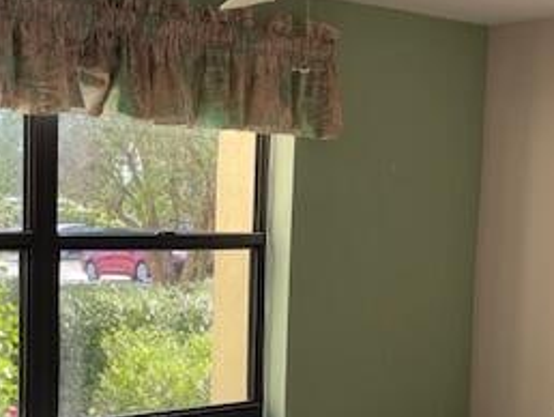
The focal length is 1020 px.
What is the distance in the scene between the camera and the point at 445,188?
156 inches

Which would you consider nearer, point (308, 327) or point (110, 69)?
point (110, 69)

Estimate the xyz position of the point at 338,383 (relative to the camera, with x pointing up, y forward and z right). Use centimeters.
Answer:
(-62, 360, 21)

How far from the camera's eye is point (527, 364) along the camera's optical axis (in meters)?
3.89

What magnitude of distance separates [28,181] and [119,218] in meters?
0.34

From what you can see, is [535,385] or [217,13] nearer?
[217,13]

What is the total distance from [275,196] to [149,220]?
49cm

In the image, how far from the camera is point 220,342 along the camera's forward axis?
3.43 m

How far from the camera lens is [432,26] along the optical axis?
3.87 m

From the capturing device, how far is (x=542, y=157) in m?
3.88

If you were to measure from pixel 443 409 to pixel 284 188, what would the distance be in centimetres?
115

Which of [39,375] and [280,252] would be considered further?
[280,252]

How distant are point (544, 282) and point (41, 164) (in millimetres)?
1939

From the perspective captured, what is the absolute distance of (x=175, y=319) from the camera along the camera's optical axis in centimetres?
329

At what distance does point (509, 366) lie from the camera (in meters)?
3.94

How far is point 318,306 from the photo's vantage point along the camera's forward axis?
3.53 metres

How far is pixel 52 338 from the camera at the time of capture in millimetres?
2906

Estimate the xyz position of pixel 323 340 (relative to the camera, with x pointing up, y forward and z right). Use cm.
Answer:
(-46, 355, 16)

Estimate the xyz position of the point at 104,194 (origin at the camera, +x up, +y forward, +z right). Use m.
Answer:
(0.04, 3.06, -0.52)

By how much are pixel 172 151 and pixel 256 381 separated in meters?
0.84

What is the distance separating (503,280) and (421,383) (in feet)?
1.64
